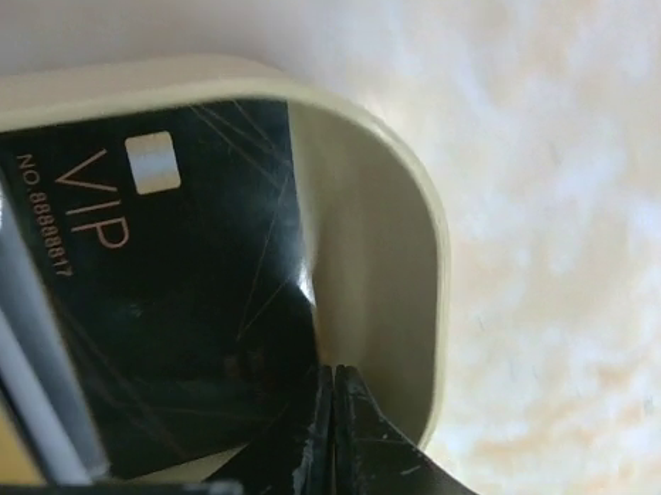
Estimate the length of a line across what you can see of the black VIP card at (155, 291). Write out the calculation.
Actual size ≈ 5.5 cm
Edge pixels: (53, 307), (304, 270)
Apparent size = √((304 - 53)² + (307 - 270)²) = 254 px
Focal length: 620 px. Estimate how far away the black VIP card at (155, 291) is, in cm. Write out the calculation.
Distance = focal length × actual size / apparent size = 620 × 5.5 / 254 = 13.4 cm
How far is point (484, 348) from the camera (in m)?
0.185
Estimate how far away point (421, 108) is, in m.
0.143
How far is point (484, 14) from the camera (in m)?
0.137
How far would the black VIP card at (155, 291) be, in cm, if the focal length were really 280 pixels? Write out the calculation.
Distance = focal length × actual size / apparent size = 280 × 5.5 / 254 = 6.1 cm
